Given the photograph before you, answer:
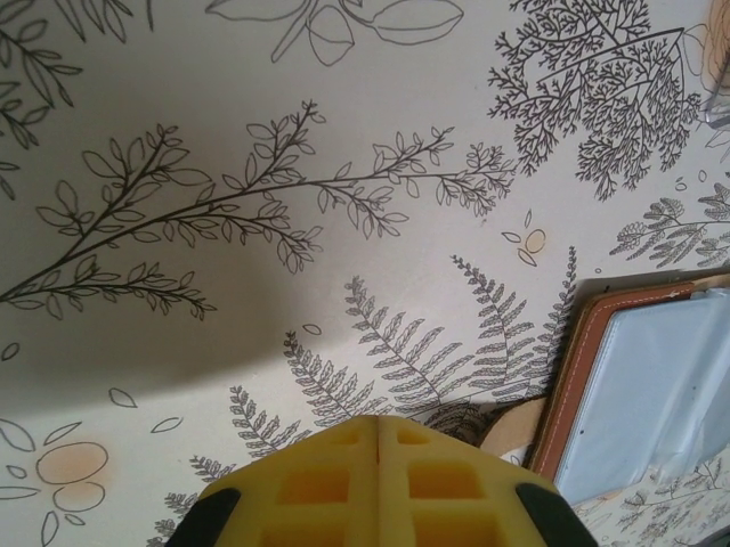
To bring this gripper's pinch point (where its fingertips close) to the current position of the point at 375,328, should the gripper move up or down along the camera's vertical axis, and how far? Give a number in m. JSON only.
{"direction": "up", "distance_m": 0.020}

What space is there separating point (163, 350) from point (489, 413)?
0.351ft

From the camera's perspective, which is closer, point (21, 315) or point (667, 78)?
point (21, 315)

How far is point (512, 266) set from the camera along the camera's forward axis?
12.7cm

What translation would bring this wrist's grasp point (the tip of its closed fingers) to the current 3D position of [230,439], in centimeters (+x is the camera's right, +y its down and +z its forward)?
(-3.6, 0.6, 1.6)

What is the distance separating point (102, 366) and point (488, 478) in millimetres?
76

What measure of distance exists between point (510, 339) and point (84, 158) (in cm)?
12.0

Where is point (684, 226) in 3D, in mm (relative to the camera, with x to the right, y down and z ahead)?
(112, -17, 156)

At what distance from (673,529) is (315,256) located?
33.2 cm

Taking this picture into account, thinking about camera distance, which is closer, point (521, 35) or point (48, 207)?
point (48, 207)

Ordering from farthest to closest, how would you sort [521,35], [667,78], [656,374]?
[656,374]
[667,78]
[521,35]

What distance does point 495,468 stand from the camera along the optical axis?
2.67 inches

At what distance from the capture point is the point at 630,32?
111mm

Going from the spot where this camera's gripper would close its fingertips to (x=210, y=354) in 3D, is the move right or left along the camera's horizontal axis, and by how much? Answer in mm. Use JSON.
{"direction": "left", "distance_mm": 37}

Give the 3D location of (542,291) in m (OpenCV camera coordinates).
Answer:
(0.053, 0.005, 0.137)

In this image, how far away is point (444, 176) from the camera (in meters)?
0.105

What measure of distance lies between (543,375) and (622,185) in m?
0.068

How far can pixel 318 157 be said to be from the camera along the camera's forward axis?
91 millimetres

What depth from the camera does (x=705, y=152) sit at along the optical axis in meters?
0.144

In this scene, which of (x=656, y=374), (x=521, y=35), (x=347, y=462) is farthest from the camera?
(x=656, y=374)

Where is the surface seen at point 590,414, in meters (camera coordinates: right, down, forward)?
(0.082, 0.052, 0.162)

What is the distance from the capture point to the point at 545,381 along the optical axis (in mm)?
157

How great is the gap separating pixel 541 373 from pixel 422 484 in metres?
0.097

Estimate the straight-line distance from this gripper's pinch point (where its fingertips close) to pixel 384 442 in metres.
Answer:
0.018

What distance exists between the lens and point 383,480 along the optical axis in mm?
65

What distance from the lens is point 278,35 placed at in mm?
79

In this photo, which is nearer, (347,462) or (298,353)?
(347,462)
